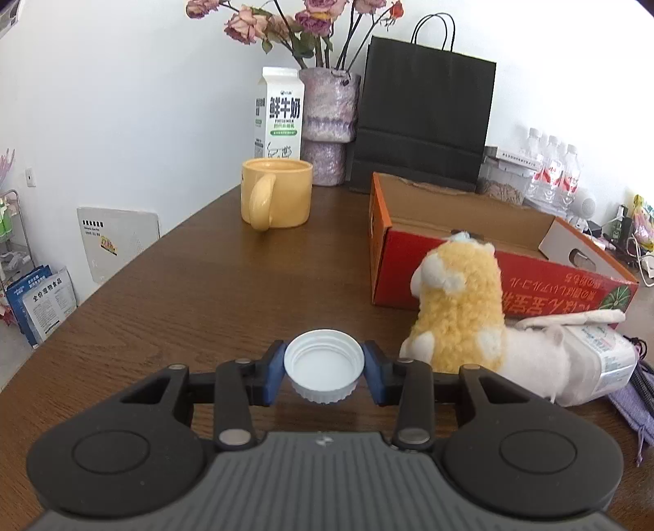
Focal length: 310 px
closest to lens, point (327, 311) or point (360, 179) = point (327, 311)
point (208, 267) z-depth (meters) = 0.29
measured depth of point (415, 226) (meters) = 0.44
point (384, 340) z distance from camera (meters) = 0.22
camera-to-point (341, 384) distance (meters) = 0.12
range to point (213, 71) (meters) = 0.60
